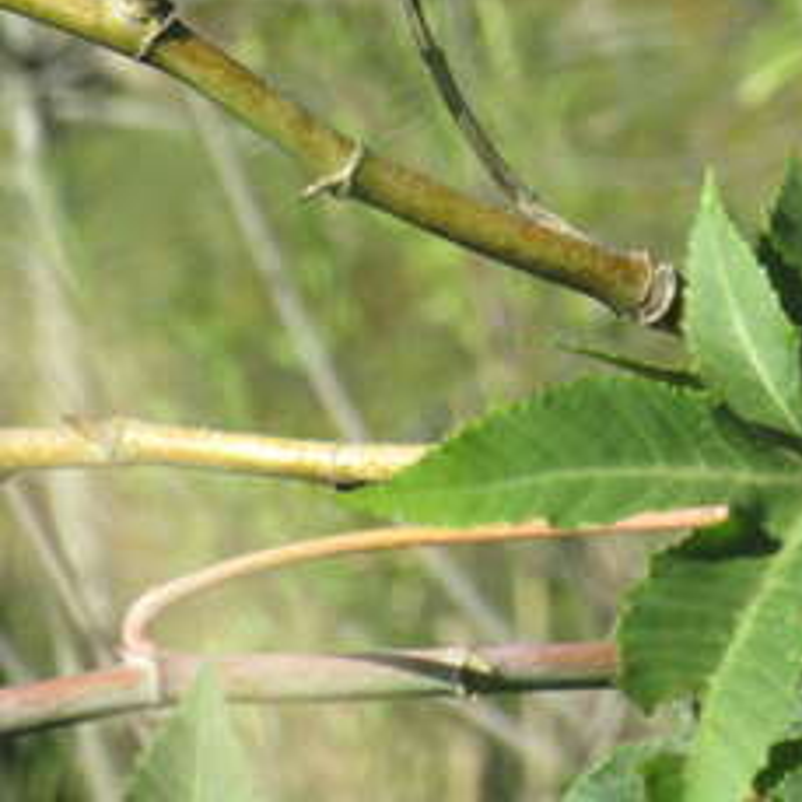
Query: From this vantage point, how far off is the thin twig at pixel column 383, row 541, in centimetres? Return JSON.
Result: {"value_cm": 83}
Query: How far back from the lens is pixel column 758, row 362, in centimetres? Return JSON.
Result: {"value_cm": 80}
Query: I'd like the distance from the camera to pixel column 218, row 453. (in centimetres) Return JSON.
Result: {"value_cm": 82}
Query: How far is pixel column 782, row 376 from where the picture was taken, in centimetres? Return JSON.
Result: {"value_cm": 81}
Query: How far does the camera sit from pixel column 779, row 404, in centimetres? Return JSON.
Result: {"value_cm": 80}
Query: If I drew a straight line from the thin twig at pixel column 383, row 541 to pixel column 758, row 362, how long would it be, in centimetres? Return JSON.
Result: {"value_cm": 9}
